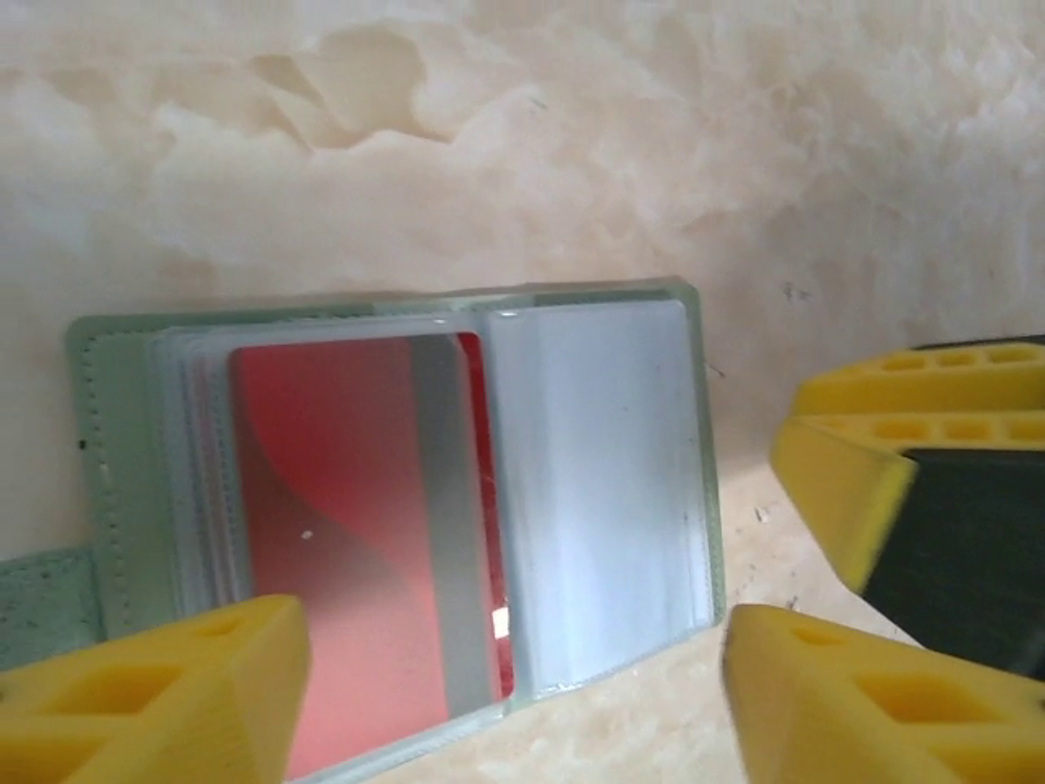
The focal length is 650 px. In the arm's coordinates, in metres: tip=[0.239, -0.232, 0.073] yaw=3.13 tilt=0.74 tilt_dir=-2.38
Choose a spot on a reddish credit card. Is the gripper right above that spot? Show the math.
Reddish credit card: at (364, 449)
Spot straight below the gripper: (383, 564)
Error right in the picture ≈ -0.004 m
Error up in the picture ≈ 0.024 m
Picture right, in the arm's axes = (cos(yaw), sin(yaw)) = (cos(3.13), sin(3.13)) = (-1.000, 0.012)
Picture up, in the arm's axes = (-sin(yaw), cos(yaw)) = (-0.012, -1.000)
Move = error right · picture right + error up · picture up = -0.004 · (-1.000, 0.012) + 0.024 · (-0.012, -1.000) = (0.004, -0.024) m
Target = tip + move = (0.239, -0.232) + (0.004, -0.024) = (0.243, -0.256) m
Length of the move = √(0.004² + (-0.024)²) = 0.024 m
Lined up (within 0.02 m)? 0.024 ≥ 0.02, so no
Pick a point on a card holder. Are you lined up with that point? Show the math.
Card holder: at (582, 466)
Spot straight below the gripper: (383, 564)
Error right in the picture ≈ 0.054 m
Error up in the picture ≈ 0.019 m
Picture right, in the arm's axes = (cos(yaw), sin(yaw)) = (cos(3.13), sin(3.13)) = (-1.000, 0.012)
Picture up, in the arm's axes = (-sin(yaw), cos(yaw)) = (-0.012, -1.000)
Move = error right · picture right + error up · picture up = 0.054 · (-1.000, 0.012) + 0.019 · (-0.012, -1.000) = (-0.054, -0.018) m
Target = tip + move = (0.239, -0.232) + (-0.054, -0.018) = (0.185, -0.250) m
Length of the move = √((-0.054)² + (-0.018)²) = 0.057 m
Lined up (within 0.02 m)? 0.057 ≥ 0.02, so no
